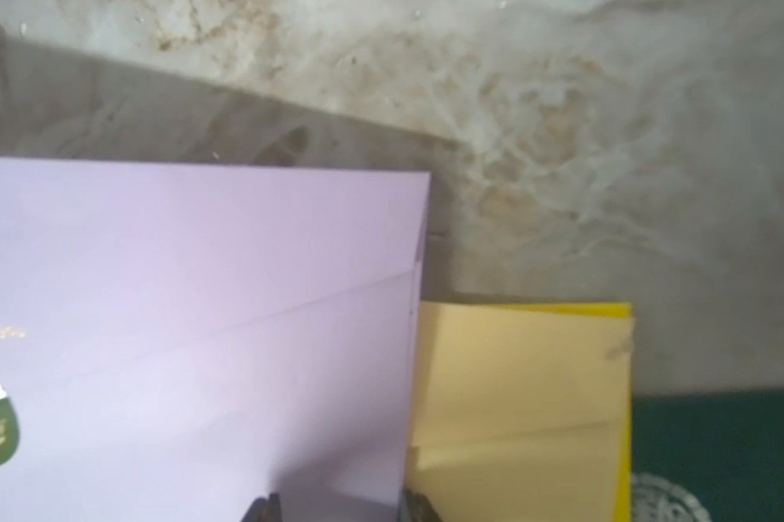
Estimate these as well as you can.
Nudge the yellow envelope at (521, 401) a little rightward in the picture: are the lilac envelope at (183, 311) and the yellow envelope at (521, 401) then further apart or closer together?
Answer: Further apart.
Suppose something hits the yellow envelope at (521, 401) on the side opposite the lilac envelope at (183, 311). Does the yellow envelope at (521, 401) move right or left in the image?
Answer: Left.
